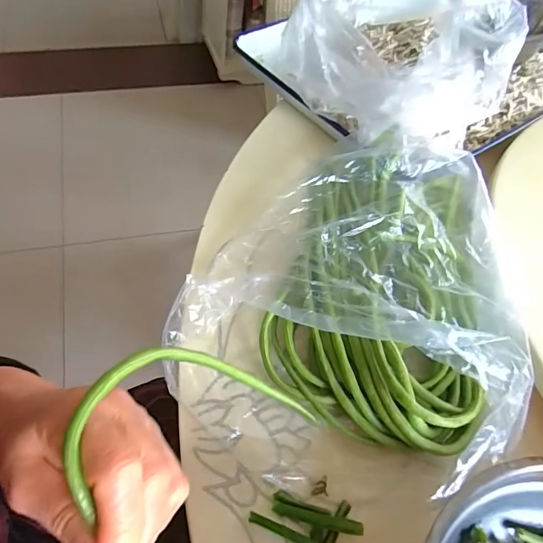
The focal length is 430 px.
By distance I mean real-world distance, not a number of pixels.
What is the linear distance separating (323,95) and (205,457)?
40.0cm

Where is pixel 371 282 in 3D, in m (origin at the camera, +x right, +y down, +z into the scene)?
(0.084, 0.011, 0.379)

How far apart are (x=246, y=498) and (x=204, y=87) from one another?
168.4 cm

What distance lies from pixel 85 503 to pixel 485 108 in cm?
48.7

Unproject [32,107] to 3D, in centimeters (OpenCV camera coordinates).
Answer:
(-87.0, -58.8, 153.4)

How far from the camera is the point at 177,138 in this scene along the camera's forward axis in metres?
1.615

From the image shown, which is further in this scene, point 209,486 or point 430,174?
point 430,174

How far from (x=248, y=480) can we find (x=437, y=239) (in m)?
0.267

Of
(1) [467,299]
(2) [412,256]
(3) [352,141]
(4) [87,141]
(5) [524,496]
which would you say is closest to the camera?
(5) [524,496]

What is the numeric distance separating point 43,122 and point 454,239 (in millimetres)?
1593

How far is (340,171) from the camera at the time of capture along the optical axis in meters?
0.470

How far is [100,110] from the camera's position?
61.47 inches

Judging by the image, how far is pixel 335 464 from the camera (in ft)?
1.088

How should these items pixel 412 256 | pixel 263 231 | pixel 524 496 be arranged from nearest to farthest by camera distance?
1. pixel 524 496
2. pixel 412 256
3. pixel 263 231

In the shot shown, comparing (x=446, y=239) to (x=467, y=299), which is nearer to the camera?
(x=467, y=299)

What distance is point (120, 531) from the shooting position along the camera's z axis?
16.5 cm

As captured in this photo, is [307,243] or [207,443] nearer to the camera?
[207,443]

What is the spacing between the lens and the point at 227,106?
5.479 ft

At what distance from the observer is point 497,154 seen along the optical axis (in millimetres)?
533

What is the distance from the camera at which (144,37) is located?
2392mm

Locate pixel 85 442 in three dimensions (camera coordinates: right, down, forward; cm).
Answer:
(-7.9, 7.2, 17.3)

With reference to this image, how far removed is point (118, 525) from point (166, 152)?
1570 mm

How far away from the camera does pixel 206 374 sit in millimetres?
360
